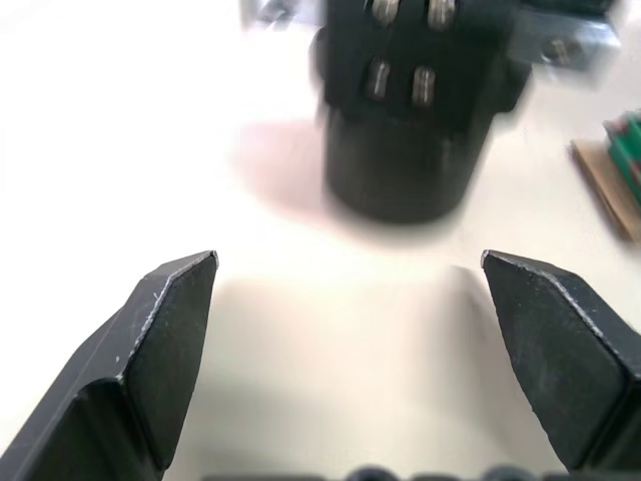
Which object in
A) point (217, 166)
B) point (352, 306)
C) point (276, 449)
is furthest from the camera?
point (217, 166)

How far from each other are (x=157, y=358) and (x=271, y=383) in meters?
0.032

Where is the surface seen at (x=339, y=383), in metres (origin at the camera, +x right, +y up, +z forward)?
(0.004, -0.033, 0.090)

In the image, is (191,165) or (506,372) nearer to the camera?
(506,372)

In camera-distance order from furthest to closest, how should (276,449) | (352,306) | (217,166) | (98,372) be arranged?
(217,166)
(352,306)
(276,449)
(98,372)

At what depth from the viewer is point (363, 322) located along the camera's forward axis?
0.101 meters

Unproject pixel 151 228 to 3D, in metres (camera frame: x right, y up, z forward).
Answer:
(-0.053, 0.003, 0.124)

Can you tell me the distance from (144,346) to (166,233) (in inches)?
2.60

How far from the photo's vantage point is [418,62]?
7.4 centimetres

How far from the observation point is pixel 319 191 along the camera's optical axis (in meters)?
0.134

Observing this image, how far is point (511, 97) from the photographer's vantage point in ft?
0.279

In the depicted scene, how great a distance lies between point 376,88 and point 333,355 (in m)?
0.061

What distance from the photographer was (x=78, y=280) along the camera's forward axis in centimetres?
11.0

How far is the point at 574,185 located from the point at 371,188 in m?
0.083

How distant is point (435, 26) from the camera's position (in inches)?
2.70

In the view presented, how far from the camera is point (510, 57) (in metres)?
0.072

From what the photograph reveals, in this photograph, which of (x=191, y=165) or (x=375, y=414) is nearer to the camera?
(x=375, y=414)

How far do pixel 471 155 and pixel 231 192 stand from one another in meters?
0.077

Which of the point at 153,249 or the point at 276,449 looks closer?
the point at 276,449

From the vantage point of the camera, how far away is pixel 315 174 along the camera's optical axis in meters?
0.140

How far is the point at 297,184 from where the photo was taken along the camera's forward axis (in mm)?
136

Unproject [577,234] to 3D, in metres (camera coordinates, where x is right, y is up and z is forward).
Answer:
(0.080, 0.002, 0.123)

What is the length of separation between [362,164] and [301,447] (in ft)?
0.220
